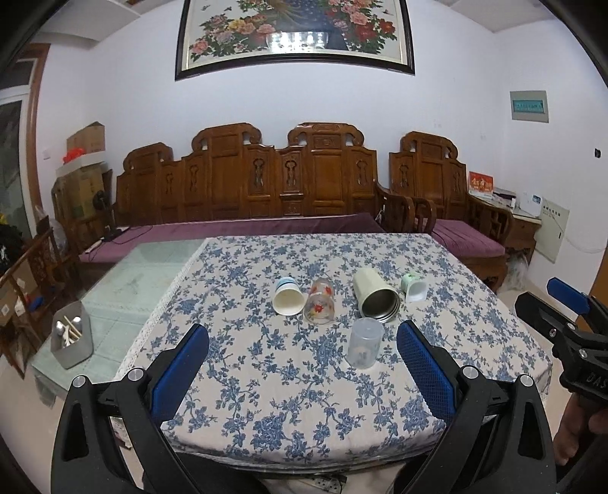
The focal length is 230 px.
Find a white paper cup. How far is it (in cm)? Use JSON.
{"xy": [288, 299], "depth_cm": 51.4}
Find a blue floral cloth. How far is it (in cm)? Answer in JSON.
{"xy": [277, 398], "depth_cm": 33.3}
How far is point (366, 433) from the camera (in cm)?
26.8
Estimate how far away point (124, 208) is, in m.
1.52
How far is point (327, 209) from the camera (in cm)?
156.3
